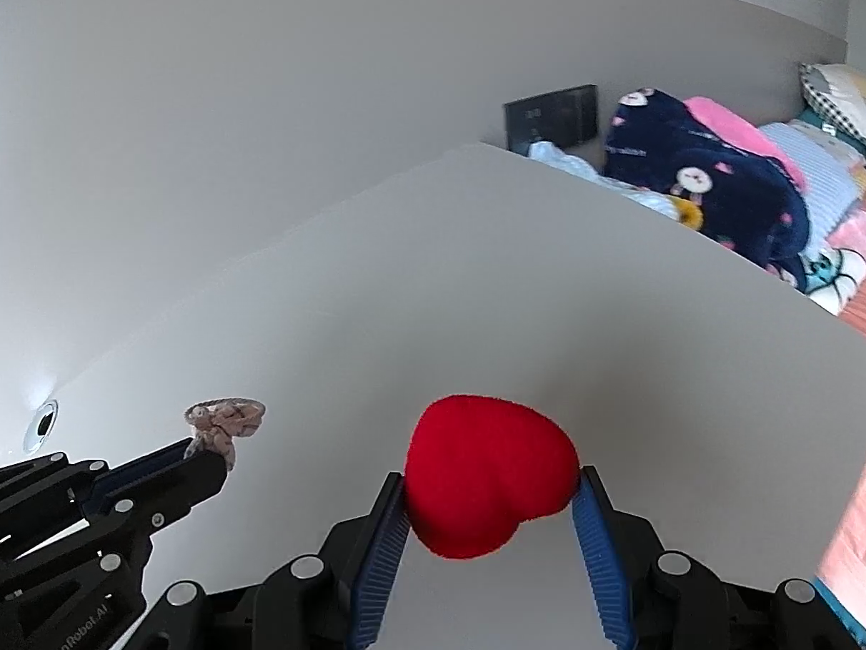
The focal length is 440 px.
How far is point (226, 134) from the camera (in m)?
0.29
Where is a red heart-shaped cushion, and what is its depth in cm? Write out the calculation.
Position in the image: (486, 463)
Opposite edges: (405, 476), (577, 476)
Apparent size = 577 - 405 = 172 px
Actual size ≈ 4.5 cm
Distance = focal length × actual size / apparent size = 440 × 4.5 / 172 = 11.5 cm
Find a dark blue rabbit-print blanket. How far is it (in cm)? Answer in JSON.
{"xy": [740, 199], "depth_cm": 41.9}
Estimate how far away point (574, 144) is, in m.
0.57
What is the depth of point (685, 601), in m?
0.07
